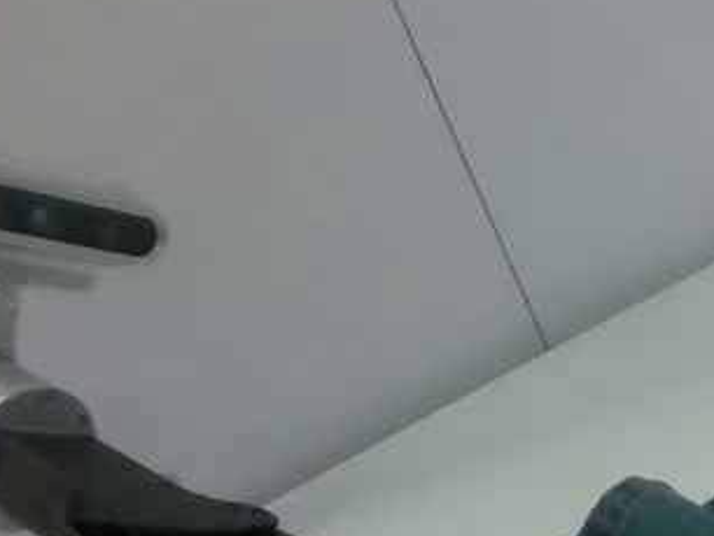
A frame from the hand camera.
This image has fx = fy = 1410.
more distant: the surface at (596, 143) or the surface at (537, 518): surface at (596, 143)
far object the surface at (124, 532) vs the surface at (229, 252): surface at (229, 252)
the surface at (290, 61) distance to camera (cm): 86
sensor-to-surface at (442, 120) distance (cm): 89
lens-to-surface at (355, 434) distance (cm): 92
